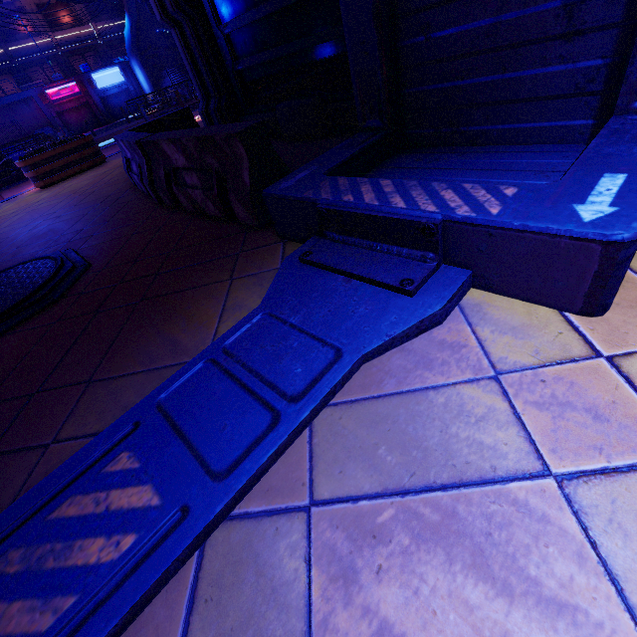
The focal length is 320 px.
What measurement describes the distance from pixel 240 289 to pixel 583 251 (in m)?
2.13

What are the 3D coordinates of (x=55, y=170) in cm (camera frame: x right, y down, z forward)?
(-805, -452, 973)

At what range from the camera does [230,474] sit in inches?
53.1

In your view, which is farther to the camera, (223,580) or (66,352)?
(66,352)

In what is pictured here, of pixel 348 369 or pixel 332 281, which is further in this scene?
pixel 332 281

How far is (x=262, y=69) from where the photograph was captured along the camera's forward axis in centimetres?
589

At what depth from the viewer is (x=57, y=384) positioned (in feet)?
7.41

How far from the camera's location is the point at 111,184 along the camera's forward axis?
7.38m

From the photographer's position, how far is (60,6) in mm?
36938

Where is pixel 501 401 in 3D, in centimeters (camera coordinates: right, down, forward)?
(78, 35, 135)

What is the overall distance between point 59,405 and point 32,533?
912 mm

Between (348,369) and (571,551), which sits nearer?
(571,551)

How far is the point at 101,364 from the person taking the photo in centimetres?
230

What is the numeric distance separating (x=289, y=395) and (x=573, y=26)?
2.99 m

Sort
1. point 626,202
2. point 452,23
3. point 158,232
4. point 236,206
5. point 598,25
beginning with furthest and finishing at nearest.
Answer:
point 158,232 > point 236,206 > point 452,23 > point 598,25 > point 626,202

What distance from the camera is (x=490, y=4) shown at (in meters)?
2.30

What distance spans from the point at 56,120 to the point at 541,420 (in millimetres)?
50771

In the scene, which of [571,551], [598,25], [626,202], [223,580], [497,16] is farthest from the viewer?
[497,16]

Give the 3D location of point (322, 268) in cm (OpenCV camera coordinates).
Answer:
(3, -35, 221)

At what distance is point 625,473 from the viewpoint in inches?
42.1

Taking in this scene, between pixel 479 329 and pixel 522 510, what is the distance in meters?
0.84

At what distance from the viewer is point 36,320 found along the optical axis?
10.2 feet

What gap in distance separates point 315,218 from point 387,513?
2.02m
